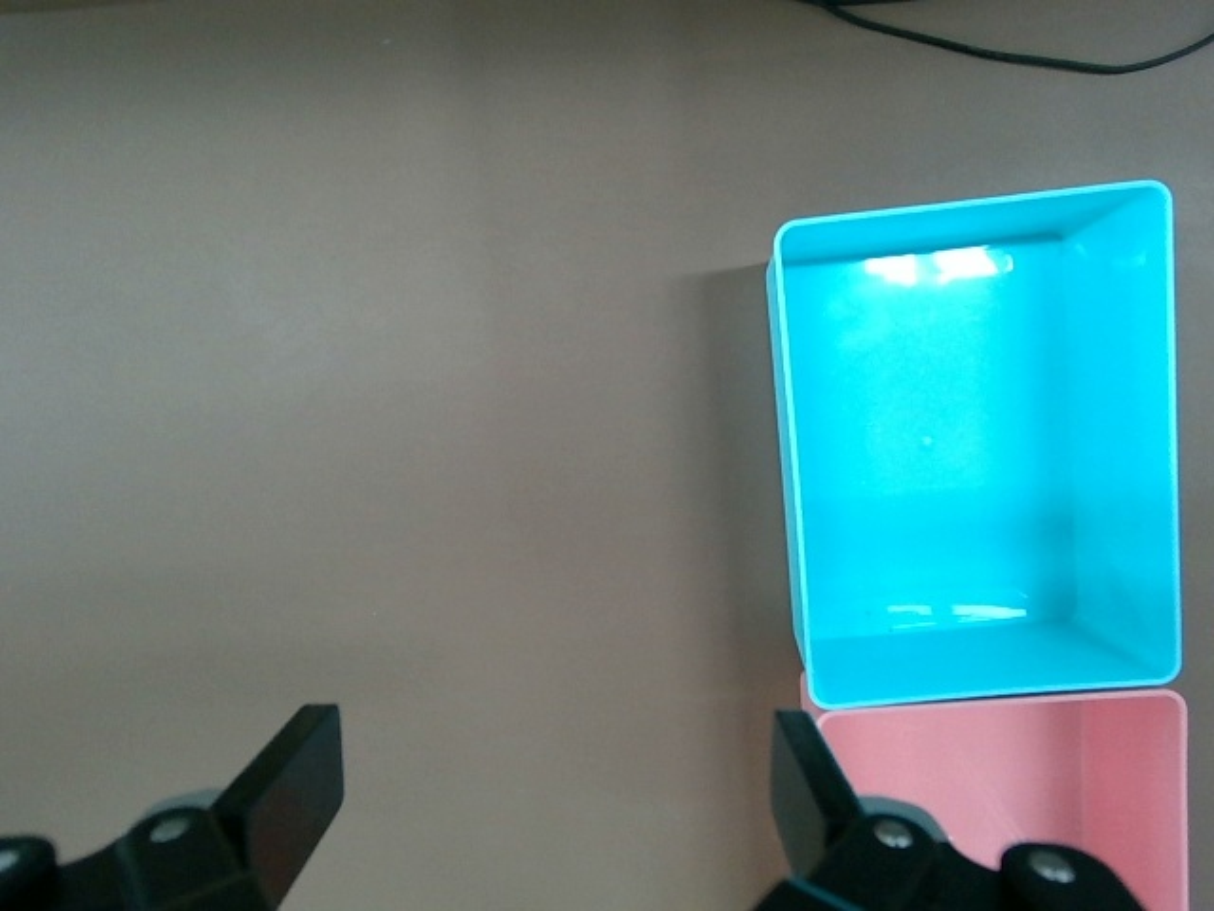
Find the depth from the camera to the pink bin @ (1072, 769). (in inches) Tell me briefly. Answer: Measured from the camera, the pink bin @ (1072, 769) is 22.4in away.
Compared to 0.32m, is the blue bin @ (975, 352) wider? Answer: No.
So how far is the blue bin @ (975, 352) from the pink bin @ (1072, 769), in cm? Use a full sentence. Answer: As the crow flies, the blue bin @ (975, 352) to the pink bin @ (1072, 769) is 33.6cm.
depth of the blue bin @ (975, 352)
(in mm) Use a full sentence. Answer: In camera coordinates, the blue bin @ (975, 352) has a depth of 544mm.
